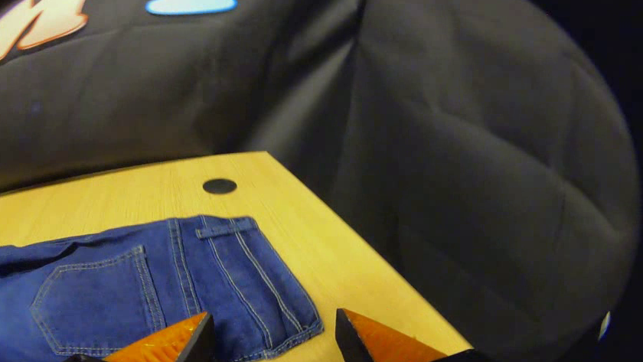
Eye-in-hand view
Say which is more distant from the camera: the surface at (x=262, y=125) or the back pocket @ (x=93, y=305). The surface at (x=262, y=125).
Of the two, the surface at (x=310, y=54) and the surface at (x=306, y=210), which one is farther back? The surface at (x=310, y=54).
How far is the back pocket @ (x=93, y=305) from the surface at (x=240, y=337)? 131 millimetres.
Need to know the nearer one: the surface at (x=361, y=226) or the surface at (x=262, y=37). The surface at (x=262, y=37).
